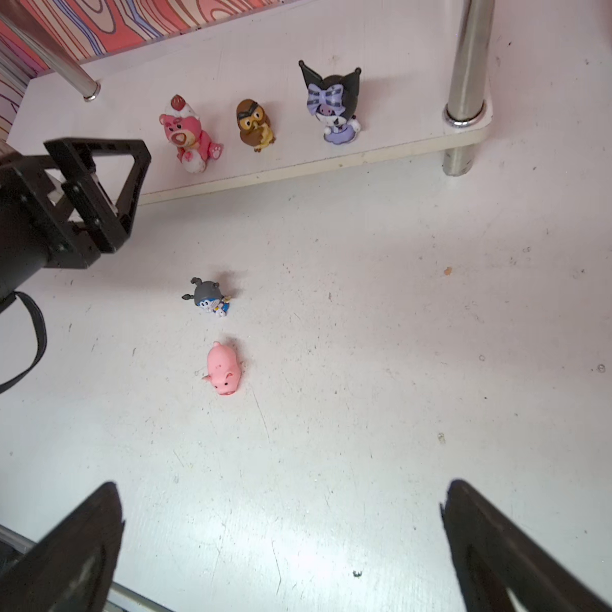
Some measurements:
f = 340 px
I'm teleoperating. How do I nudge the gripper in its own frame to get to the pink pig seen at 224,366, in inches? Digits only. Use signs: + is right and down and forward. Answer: (-2.3, 4.7, 8.7)
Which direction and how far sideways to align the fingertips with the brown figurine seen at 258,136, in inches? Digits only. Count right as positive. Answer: -1.0
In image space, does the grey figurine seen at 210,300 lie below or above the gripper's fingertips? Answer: above
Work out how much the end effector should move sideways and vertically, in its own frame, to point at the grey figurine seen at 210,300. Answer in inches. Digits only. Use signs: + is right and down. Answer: (-3.0, 2.7)
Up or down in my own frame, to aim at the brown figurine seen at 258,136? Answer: up
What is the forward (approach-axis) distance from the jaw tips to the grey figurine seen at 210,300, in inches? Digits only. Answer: 10.4
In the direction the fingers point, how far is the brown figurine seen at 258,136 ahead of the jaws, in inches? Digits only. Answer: 11.9
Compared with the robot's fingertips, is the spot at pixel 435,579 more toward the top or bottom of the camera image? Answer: bottom
